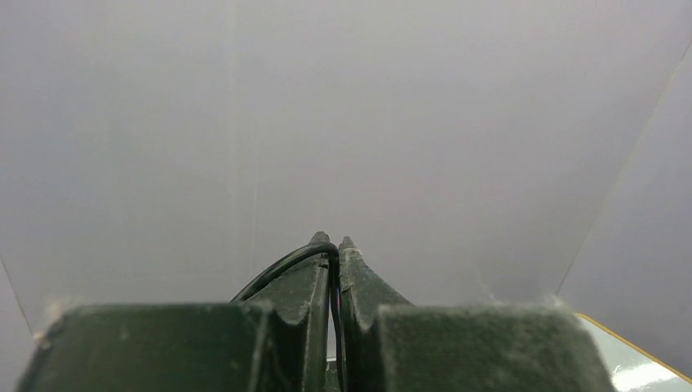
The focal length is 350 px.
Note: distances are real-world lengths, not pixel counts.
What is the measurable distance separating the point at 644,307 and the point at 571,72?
0.503 meters

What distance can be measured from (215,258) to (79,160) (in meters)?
0.278

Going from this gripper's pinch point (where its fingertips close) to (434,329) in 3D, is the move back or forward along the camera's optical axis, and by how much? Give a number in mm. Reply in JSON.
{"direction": "back", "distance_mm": 117}

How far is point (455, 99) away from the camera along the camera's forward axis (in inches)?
24.99

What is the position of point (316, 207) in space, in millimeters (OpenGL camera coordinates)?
(-45, -14, -676)

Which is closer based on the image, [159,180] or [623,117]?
[159,180]

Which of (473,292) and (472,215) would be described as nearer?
(472,215)

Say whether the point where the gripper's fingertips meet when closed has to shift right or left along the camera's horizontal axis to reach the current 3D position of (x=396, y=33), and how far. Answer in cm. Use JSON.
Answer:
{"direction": "right", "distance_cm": 9.3}

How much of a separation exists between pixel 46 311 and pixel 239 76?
1.886 feet

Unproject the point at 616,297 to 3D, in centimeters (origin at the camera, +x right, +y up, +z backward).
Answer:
(61.4, -21.8, -77.2)

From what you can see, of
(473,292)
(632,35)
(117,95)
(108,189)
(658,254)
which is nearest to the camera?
(117,95)

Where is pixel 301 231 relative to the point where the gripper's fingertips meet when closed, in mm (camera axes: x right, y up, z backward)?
(-72, -45, -546)

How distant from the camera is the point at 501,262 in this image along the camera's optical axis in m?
0.847

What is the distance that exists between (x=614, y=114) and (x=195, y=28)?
0.804 m

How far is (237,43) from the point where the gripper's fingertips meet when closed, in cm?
47.8

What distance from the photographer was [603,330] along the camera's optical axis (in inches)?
26.58

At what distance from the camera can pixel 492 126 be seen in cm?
67.5

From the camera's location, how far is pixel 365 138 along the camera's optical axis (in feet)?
2.084

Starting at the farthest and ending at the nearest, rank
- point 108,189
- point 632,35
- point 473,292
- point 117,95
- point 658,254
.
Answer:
point 473,292
point 658,254
point 632,35
point 108,189
point 117,95

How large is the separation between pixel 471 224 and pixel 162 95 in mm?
645

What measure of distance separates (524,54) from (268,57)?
1.465 ft

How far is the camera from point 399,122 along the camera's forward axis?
2.078 feet

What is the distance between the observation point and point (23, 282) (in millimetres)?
619

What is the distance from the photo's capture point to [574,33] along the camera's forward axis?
0.617 m

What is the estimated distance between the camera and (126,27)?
0.490 meters

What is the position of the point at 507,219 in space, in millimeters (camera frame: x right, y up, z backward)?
(376, -45, -789)

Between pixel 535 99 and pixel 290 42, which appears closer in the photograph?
pixel 290 42
